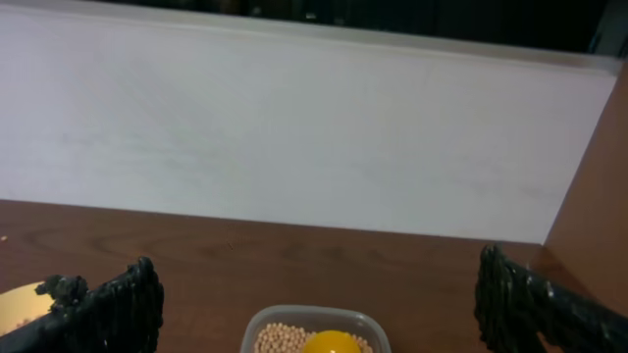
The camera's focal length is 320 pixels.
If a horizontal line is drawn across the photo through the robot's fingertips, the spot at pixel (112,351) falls below it.
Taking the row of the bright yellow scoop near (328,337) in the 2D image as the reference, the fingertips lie above it.
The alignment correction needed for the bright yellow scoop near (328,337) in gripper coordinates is 2 centimetres right and 24 centimetres down.
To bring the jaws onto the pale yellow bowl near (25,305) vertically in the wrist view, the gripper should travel 21 centimetres down.
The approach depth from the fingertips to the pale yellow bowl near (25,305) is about 18 centimetres.
